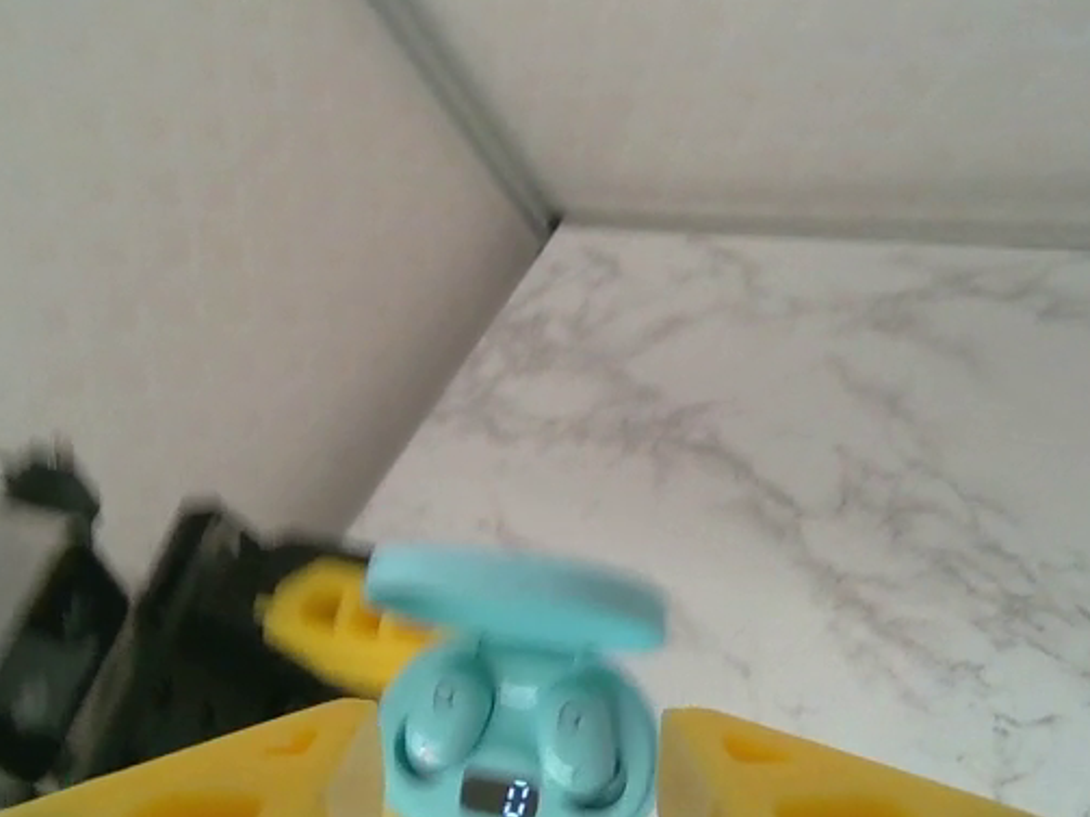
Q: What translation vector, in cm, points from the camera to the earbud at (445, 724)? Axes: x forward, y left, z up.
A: 16.6, 1.4, -6.0
